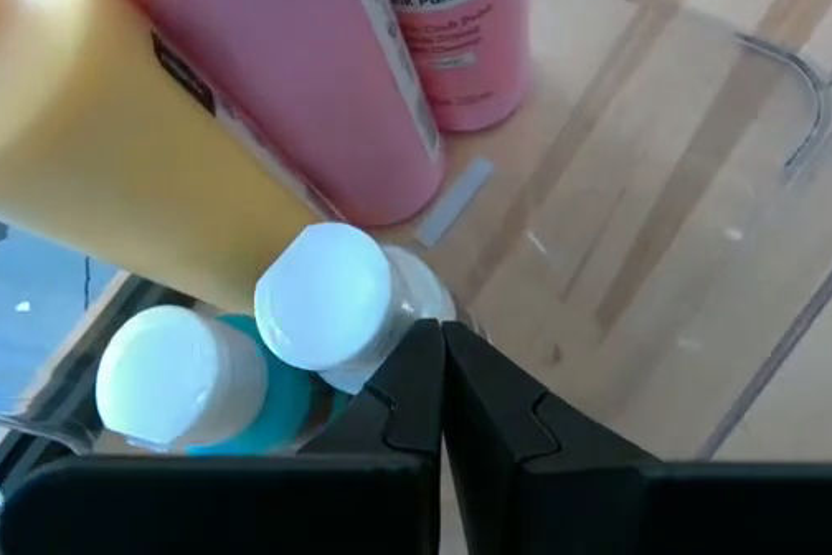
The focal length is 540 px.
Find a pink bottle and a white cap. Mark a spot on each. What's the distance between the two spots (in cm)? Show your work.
Pink bottle: at (283, 27), depth: about 10.3 cm
White cap: at (180, 382), depth: about 9.8 cm
Gap across the image: about 7.0 cm
Depth gap = 10.3 - 9.8 = 0.5 cm
Total distance = sqrt(gap across the image^2 + depth gap^2) = sqrt(7.0^2 + 0.5^2) = 7.0 cm
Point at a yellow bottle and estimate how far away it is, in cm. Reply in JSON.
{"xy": [30, 118], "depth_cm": 7.9}
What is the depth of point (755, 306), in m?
0.166
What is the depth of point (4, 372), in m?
0.233
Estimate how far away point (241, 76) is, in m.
0.112
